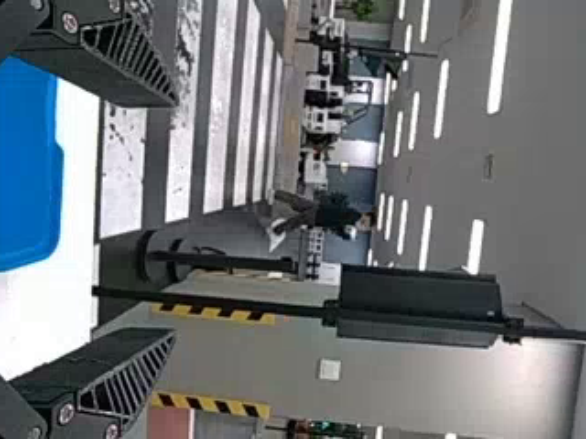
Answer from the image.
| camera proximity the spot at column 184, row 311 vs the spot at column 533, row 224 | the spot at column 184, row 311 |
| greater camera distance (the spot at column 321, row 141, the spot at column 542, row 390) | the spot at column 321, row 141 |
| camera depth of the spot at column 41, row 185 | 1.4 ft |
